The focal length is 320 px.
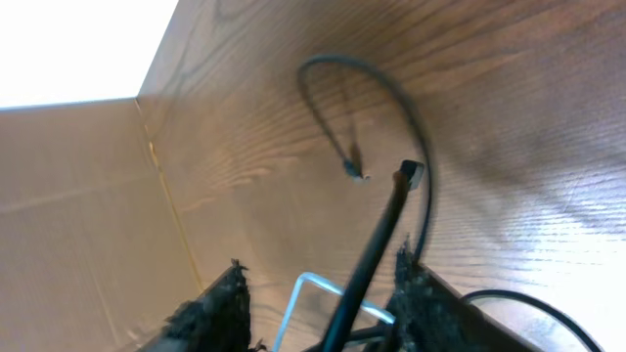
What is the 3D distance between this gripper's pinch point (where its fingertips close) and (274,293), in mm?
510

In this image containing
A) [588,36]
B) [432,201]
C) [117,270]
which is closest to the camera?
[588,36]

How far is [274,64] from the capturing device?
1.352ft

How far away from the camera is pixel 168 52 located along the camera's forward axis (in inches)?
25.17

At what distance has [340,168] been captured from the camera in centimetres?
37.4

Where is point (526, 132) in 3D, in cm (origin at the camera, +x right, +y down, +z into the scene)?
(15.8, -3.1, 22.9)

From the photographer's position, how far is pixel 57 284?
2.263 feet

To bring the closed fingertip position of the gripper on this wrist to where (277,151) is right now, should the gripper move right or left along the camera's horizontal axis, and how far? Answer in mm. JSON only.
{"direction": "left", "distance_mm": 47}

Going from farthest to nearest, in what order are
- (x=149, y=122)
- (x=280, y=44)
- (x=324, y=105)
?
(x=149, y=122) > (x=280, y=44) > (x=324, y=105)

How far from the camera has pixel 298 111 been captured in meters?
0.401

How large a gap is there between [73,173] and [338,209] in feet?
2.299

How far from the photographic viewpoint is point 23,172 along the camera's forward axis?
0.697 meters

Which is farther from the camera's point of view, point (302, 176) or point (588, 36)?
point (302, 176)

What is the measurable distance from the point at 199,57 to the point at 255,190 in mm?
256

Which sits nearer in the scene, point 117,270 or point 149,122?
point 117,270

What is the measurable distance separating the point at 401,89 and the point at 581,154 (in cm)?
14.3

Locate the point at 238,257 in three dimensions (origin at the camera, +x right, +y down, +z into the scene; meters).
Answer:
(-0.145, 0.168, 0.641)

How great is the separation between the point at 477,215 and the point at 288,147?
0.250m

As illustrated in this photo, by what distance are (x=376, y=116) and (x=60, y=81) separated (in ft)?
2.390

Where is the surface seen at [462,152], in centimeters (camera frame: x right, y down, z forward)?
(12.8, -1.9, 26.6)

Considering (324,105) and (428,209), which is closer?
(428,209)

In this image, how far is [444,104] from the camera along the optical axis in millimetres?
267

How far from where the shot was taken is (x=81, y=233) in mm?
736

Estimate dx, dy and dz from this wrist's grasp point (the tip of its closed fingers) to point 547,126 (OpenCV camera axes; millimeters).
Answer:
(166, -68, 125)

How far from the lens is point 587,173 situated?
8.27 inches

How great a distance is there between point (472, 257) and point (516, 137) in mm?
113

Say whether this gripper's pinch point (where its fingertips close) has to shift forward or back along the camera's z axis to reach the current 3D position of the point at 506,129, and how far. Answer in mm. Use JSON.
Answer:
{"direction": "forward", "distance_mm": 144}
